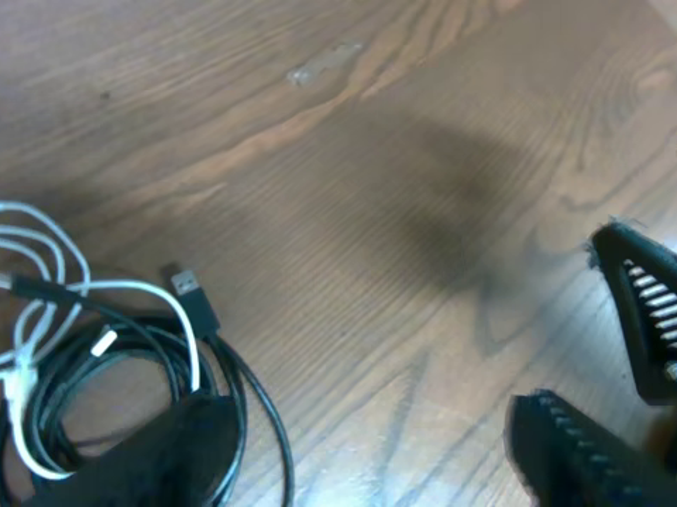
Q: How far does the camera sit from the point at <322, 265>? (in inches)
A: approx. 12.7 in
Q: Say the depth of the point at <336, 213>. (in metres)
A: approx. 0.340 m
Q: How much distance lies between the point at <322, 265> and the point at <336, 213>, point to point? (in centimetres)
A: approx. 4.3 cm
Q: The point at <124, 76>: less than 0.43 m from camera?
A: yes
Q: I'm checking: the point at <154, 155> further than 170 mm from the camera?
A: yes
